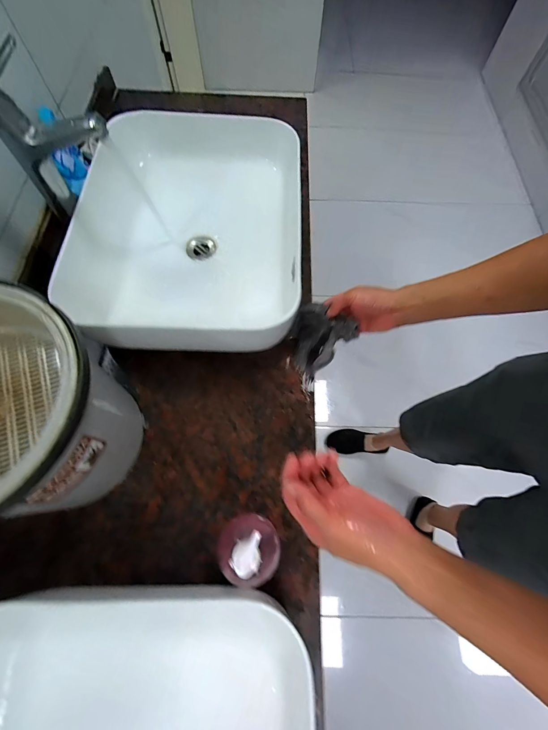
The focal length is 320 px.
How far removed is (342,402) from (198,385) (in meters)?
0.888

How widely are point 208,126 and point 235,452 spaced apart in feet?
2.207

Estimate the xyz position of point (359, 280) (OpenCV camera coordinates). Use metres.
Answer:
(0.572, -0.563, 2.131)

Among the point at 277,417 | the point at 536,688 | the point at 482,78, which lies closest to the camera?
the point at 536,688

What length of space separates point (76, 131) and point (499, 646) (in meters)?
0.726

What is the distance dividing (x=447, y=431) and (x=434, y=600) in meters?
0.402

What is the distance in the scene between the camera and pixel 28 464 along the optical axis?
0.932 ft

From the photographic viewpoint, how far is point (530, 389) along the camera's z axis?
466 millimetres

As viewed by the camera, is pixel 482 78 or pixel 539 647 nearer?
pixel 539 647

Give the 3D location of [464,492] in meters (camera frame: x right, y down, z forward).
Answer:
(0.647, 0.433, 1.085)

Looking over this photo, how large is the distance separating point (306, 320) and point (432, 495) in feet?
3.009

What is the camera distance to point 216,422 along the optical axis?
0.555 meters

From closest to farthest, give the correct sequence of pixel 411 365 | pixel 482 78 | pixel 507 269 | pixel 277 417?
pixel 507 269 < pixel 277 417 < pixel 411 365 < pixel 482 78

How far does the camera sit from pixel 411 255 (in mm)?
1965

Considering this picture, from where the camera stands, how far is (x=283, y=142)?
0.675m

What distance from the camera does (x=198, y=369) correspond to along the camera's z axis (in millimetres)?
575

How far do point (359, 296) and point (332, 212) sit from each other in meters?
1.569

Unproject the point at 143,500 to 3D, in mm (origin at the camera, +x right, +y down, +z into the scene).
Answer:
(-207, 215, 507)

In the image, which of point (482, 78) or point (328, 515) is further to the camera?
point (482, 78)

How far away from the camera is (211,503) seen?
509 mm

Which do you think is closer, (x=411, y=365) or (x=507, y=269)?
(x=507, y=269)

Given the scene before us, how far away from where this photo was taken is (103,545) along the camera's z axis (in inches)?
18.98

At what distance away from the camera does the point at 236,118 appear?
2.198ft
